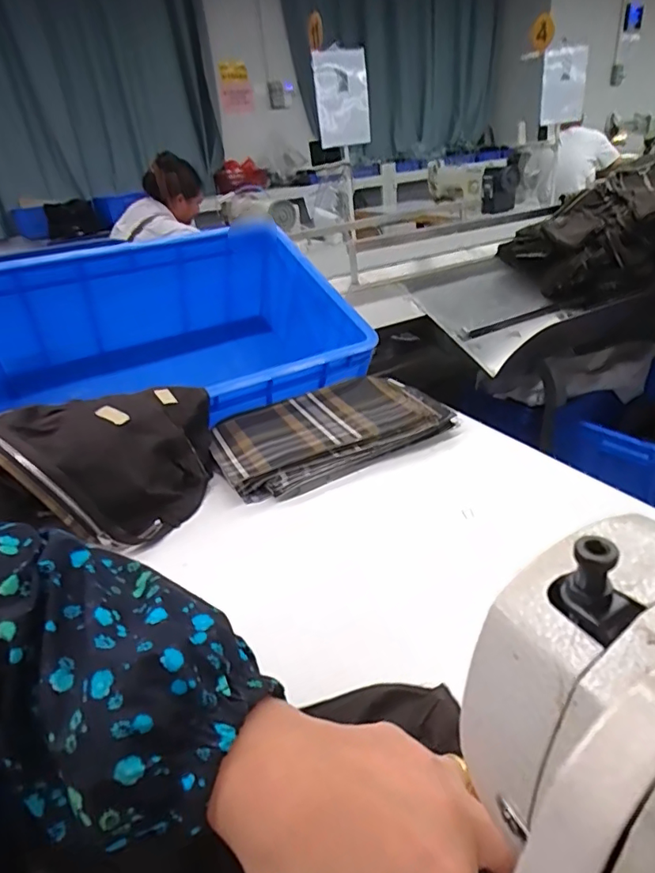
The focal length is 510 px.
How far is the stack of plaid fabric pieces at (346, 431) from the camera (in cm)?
65.0
